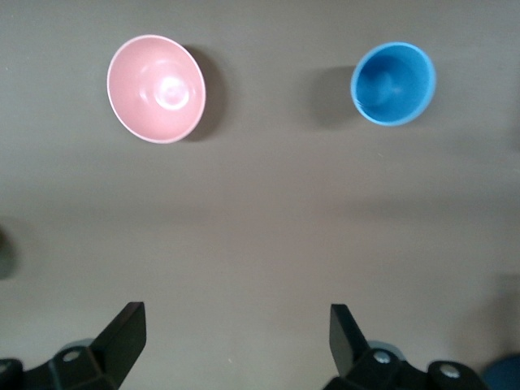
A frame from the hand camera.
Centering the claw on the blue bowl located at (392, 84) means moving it 18.9 cm to the right and 17.8 cm up.
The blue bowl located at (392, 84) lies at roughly 41.9 cm from the camera.
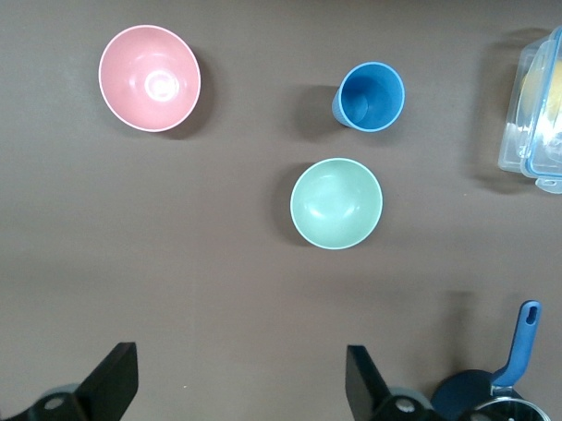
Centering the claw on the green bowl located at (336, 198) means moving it 12.3 cm to the right and 5.1 cm up.
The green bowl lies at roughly 56.7 cm from the camera.
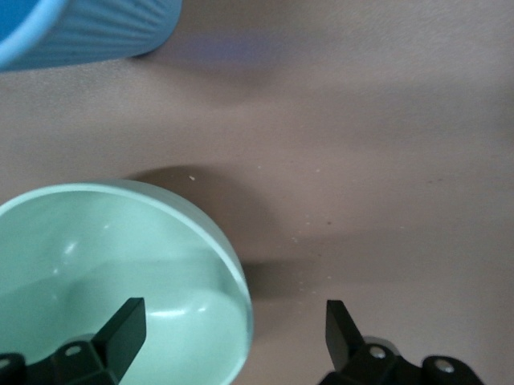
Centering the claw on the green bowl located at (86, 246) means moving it 9.2 cm to the left and 2.6 cm up.
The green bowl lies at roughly 18.4 cm from the camera.
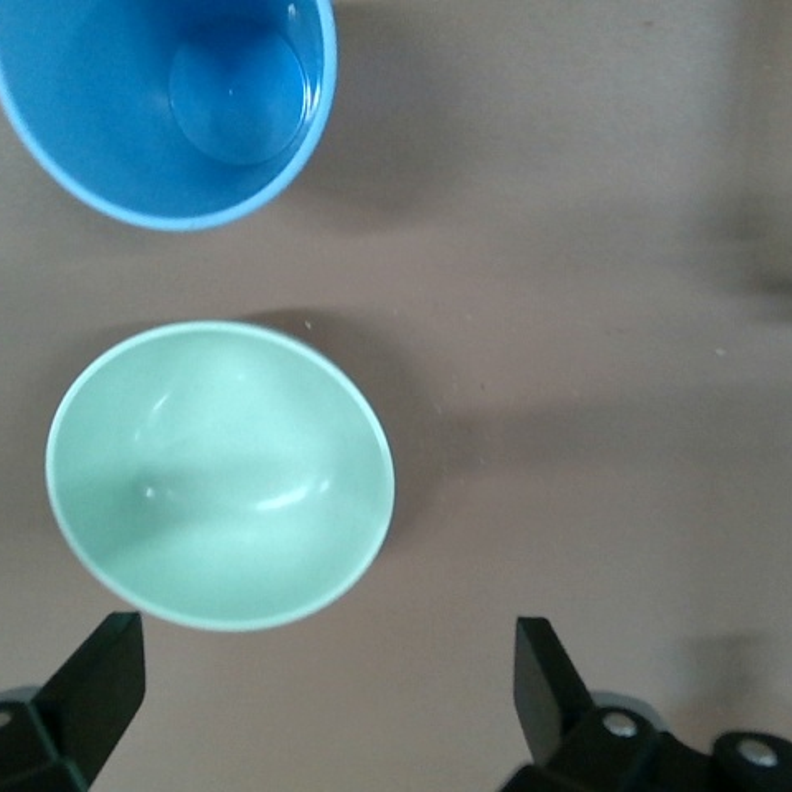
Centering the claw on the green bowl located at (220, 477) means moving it 6.2 cm to the left and 0.6 cm up.
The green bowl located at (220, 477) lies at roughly 30.2 cm from the camera.
